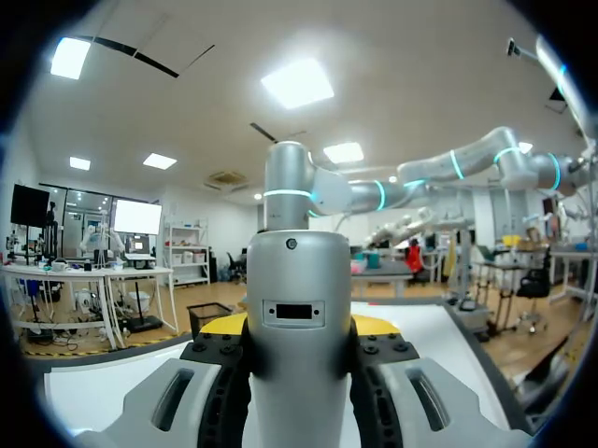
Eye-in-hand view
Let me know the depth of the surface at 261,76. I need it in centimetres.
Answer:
about 151 centimetres
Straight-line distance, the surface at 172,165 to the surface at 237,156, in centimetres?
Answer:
about 148 centimetres
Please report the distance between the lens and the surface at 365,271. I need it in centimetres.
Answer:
about 174 centimetres
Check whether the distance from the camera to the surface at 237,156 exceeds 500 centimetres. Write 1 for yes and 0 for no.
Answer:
0
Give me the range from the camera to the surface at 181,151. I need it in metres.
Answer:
about 2.77 metres
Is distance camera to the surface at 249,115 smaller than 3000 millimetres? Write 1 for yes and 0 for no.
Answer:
1
